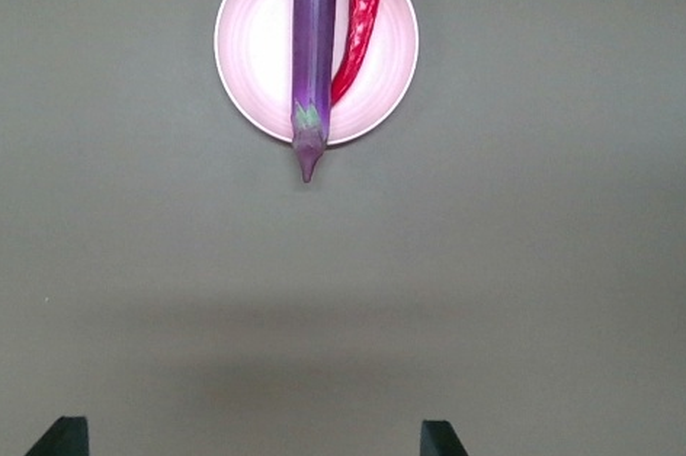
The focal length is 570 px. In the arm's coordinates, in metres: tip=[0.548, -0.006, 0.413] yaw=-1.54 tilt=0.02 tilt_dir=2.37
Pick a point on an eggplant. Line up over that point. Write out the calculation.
Eggplant: pixel (316, 25)
Where the gripper would land: (288, 237)
Error right in the image ≈ 0.029 m
Error up in the image ≈ 0.198 m
Image right, in the arm's axes = (cos(yaw), sin(yaw)) = (cos(-1.54), sin(-1.54)) = (0.031, -1.000)
Image up, in the arm's axes = (-sin(yaw), cos(yaw)) = (1.000, 0.031)
Move = error right * image right + error up * image up = 0.029 * (0.031, -1.000) + 0.198 * (1.000, 0.031) = (0.199, -0.023) m
Target = tip + move = (0.548, -0.006) + (0.199, -0.023) = (0.747, -0.029) m
Distance to move = sqrt(0.199^2 + (-0.023)^2) = 0.200 m
Lined up already (within 0.02 m)? 0.200 >= 0.02, so no
